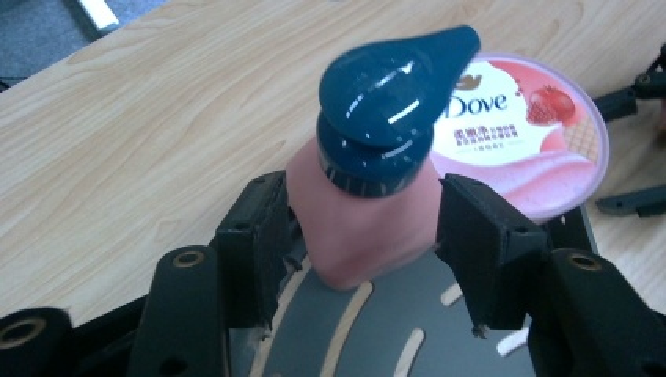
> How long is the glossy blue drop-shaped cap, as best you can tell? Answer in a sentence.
End to end, the glossy blue drop-shaped cap spans about 5.1 cm.
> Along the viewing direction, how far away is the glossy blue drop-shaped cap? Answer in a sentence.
The z-distance from the camera to the glossy blue drop-shaped cap is 9.6 cm.
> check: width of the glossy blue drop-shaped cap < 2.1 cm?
No.
